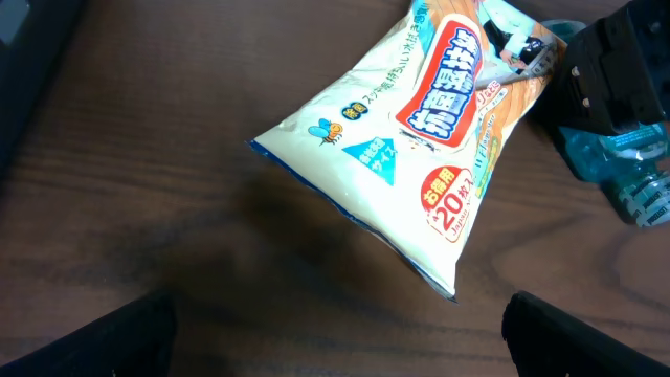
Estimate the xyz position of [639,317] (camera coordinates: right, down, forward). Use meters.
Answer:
(0.197, 0.084, 0.220)

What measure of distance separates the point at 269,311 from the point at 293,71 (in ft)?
0.509

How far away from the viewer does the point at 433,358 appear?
0.594 ft

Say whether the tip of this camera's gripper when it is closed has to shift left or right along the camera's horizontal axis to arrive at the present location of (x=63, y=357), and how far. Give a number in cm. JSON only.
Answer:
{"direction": "left", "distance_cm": 4.8}

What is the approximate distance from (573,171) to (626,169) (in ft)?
0.108

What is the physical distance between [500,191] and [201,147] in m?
0.198

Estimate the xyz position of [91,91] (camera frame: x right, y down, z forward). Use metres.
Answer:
(-0.143, -0.056, 0.195)

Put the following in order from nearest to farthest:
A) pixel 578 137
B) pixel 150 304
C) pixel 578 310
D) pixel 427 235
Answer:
pixel 150 304
pixel 427 235
pixel 578 310
pixel 578 137

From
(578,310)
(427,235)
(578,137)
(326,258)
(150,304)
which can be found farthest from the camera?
(578,137)

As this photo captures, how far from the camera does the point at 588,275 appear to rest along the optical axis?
0.736ft

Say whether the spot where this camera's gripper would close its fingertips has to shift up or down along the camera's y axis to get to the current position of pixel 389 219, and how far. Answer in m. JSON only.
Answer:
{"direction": "up", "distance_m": 0.020}

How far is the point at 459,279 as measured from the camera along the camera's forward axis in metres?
0.203

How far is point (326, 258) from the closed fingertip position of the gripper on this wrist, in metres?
0.094

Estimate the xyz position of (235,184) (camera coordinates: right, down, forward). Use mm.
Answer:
(-58, -2, 193)

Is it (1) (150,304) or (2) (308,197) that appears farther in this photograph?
(2) (308,197)

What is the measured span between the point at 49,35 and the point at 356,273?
0.704 feet

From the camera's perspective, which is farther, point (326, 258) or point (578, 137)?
point (578, 137)

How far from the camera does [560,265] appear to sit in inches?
8.76

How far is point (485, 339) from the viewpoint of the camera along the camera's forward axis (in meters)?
0.191

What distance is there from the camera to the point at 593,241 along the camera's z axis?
0.775 ft

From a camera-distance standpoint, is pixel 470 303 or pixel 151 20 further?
pixel 151 20

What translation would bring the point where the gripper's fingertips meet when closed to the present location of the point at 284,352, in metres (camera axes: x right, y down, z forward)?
(-0.025, 0.046, 0.071)

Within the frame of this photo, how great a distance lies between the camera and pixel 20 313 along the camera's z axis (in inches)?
5.83

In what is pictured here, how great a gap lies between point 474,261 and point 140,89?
228 millimetres

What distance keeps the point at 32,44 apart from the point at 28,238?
0.099 m

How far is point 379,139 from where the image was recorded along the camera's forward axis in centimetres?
16.5

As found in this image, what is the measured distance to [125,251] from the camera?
0.167 metres
